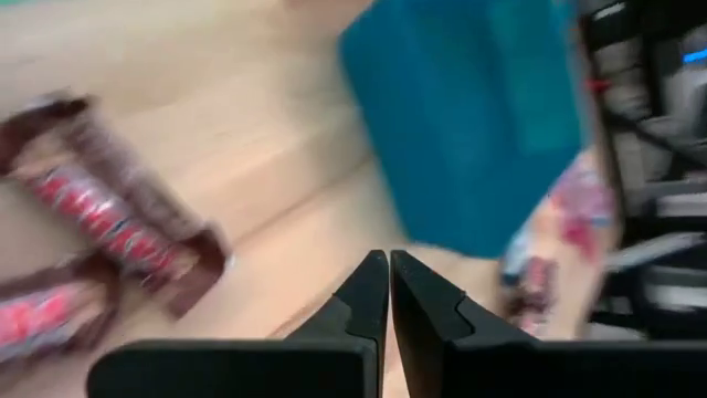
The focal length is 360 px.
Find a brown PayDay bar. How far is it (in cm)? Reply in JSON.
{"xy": [80, 171], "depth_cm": 14.2}
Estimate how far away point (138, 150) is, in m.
0.17
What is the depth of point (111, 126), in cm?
15.8
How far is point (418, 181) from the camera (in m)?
0.24
